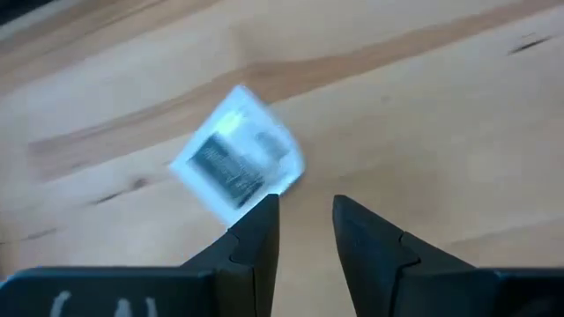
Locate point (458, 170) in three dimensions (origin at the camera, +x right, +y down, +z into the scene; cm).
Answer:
(7.4, 0.4, 12.0)

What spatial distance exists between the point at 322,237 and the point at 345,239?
0.044 m

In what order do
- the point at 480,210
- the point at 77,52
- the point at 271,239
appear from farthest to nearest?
the point at 77,52, the point at 480,210, the point at 271,239

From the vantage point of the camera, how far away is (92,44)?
146 millimetres

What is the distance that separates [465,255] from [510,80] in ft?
0.246

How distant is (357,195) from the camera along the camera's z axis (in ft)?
0.421

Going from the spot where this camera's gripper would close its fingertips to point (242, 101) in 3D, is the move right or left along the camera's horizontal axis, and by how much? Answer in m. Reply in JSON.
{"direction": "left", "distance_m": 0.030}

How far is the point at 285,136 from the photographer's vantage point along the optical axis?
132mm

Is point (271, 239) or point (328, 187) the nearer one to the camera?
point (271, 239)

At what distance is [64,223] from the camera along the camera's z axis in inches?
6.22

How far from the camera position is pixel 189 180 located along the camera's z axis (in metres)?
0.143

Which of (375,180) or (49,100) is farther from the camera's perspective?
(49,100)

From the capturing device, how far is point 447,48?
0.117 metres

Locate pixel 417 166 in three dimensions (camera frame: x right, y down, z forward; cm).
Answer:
(5.7, 0.2, 12.3)

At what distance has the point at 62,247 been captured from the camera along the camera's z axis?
6.29 inches

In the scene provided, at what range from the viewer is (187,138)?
0.462 feet

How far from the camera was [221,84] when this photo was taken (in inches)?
5.34

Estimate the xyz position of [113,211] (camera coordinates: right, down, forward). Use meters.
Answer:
(-0.092, 0.027, 0.152)

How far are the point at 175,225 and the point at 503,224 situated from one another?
0.150 m

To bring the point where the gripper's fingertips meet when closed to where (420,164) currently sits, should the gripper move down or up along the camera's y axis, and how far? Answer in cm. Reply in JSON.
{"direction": "up", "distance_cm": 1.8}

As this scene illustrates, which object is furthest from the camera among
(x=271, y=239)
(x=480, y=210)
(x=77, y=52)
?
(x=77, y=52)

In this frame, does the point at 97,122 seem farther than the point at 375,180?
Yes

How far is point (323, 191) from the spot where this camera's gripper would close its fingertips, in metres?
0.023

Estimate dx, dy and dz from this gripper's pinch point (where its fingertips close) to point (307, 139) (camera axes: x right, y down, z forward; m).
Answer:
(0.001, -0.029, 0.021)

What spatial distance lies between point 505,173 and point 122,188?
18.0cm

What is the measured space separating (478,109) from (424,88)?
23 millimetres

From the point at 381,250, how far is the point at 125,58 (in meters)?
0.148
